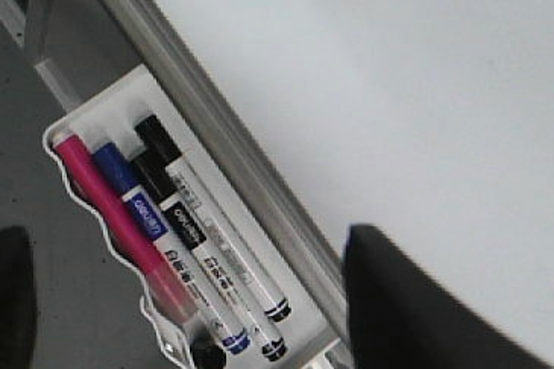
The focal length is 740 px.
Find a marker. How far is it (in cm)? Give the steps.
Location: (222, 321)
Opposite edges: (100, 149), (242, 350)
Apparent size = √((242 − 100)² + (350 − 149)²) = 246 px
Actual size ≈ 14.1 cm
Distance = focal length × actual size ÷ apparent size = 740 × 14.1 ÷ 246 = 42.4 cm
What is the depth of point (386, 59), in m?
0.265
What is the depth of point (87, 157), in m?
0.435
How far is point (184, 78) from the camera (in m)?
0.301
